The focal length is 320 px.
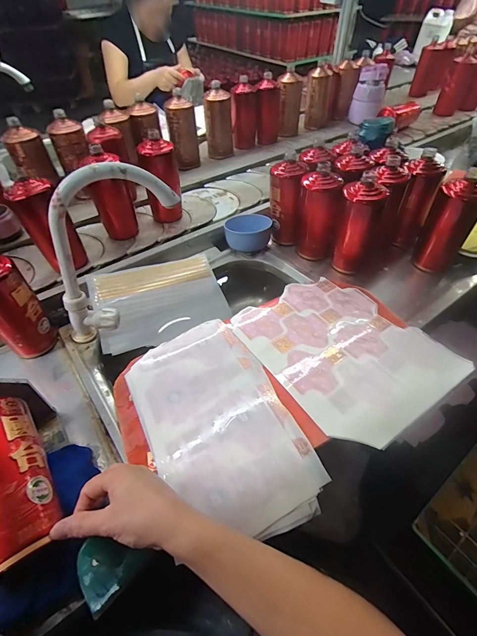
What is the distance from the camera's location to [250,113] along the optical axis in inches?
39.19

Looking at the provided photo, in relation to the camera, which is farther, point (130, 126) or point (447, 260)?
point (130, 126)

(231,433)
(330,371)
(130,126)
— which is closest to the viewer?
(231,433)

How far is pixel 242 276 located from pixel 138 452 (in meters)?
0.481

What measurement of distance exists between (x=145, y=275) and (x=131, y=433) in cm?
34.9

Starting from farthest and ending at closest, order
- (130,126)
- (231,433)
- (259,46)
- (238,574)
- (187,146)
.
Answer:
(259,46) → (187,146) → (130,126) → (231,433) → (238,574)

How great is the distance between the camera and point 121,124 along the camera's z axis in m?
0.761

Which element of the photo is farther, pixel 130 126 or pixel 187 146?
pixel 187 146

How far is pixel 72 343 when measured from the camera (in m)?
0.563

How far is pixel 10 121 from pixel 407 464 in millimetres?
1153

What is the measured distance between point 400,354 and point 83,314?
534 mm

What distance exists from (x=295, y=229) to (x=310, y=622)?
652 mm

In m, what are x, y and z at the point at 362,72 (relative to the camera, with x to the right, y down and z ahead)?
(0.412, -0.814, 1.053)

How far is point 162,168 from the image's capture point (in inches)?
28.00

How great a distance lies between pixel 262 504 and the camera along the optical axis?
14.98 inches

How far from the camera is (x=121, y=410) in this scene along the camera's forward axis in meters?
0.473

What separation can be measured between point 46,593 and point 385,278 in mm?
714

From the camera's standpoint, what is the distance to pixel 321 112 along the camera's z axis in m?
1.119

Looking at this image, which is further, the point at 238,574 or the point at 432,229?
the point at 432,229

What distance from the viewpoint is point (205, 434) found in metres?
0.435

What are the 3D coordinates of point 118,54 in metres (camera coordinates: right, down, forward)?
(-0.430, -0.941, 1.132)

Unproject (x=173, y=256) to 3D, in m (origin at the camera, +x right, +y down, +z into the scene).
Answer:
(-0.146, -0.139, 0.716)

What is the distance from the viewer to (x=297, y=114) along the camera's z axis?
108.7cm
